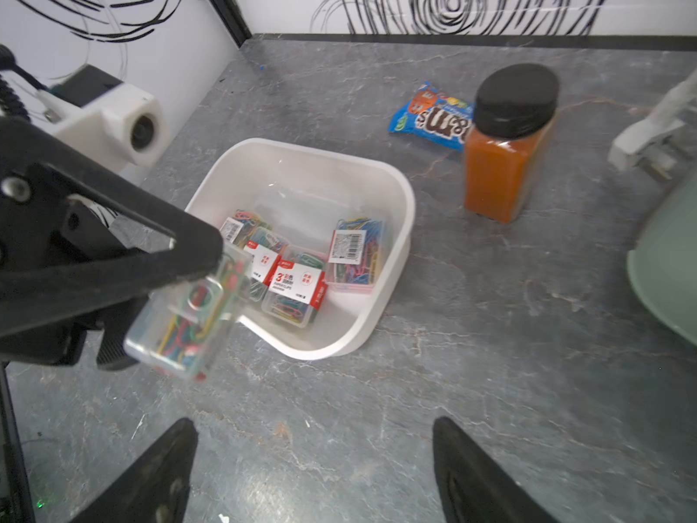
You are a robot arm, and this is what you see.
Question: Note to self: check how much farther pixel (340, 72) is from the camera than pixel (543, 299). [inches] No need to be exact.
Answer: 7 inches

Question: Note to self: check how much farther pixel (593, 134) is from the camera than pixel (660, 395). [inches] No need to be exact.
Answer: 3 inches

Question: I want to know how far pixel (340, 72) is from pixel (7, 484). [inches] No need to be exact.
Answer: 26 inches

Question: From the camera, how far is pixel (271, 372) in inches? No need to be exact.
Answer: 11 inches

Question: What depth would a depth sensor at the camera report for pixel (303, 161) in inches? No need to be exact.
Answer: 12 inches

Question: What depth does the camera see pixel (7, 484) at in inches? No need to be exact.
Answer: 12 inches

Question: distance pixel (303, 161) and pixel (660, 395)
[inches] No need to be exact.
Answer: 12 inches

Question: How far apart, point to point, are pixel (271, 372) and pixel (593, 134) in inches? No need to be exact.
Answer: 14 inches

